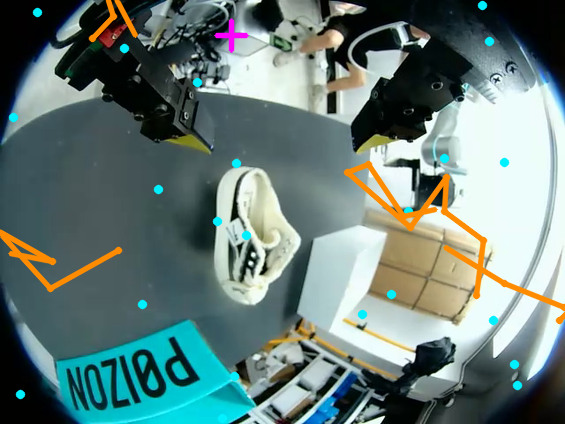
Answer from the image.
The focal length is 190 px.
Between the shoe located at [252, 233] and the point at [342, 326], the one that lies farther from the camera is the point at [342, 326].
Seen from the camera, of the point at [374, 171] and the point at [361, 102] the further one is the point at [361, 102].
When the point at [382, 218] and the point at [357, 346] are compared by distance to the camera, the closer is the point at [382, 218].
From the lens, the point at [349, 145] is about 0.57 m away.
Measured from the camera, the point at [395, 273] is 1.37 m away.
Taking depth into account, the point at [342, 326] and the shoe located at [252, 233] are 2.35 m apart.
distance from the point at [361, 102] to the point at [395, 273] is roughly 1.61 m
